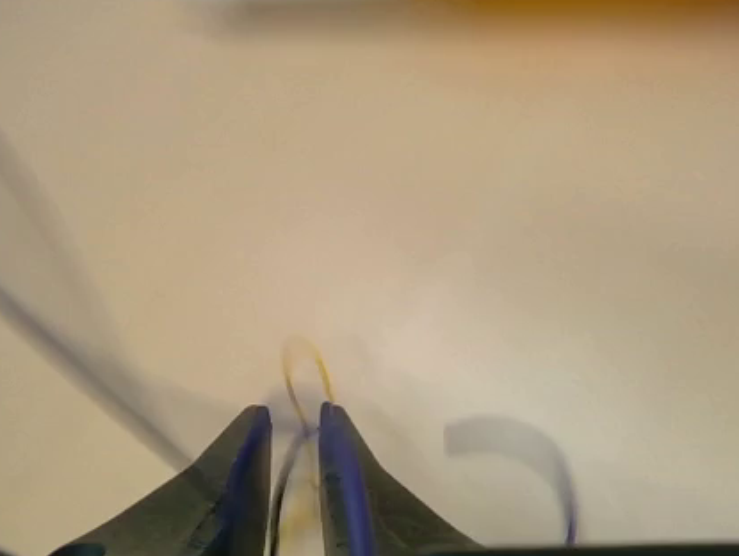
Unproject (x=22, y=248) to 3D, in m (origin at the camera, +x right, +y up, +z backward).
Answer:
(-0.185, 0.016, -0.364)

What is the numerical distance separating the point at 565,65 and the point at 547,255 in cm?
8.2

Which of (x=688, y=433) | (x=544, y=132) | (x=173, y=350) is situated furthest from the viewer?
(x=173, y=350)

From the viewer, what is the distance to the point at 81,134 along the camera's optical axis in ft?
1.292

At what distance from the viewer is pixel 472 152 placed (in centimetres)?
27.3

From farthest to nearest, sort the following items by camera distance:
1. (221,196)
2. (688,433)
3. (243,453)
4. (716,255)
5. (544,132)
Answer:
1. (221,196)
2. (544,132)
3. (716,255)
4. (688,433)
5. (243,453)

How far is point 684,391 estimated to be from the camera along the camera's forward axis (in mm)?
201

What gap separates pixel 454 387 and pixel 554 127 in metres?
0.103

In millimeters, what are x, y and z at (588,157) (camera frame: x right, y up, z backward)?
(75, 41, -251)

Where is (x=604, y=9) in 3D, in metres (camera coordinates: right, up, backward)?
(0.088, 0.101, -0.280)

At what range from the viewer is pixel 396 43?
31.9 cm

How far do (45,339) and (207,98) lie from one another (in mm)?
143

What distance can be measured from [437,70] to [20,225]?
0.238 metres

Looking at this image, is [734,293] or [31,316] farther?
[31,316]

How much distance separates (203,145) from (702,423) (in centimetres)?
24.8

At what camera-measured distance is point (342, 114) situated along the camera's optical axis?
312mm

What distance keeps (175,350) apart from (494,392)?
0.135 meters

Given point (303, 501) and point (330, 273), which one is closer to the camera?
point (303, 501)

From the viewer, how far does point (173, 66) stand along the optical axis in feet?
1.265

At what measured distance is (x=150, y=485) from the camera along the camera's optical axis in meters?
0.257

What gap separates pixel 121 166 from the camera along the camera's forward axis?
362 millimetres

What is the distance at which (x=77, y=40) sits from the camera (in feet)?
1.470
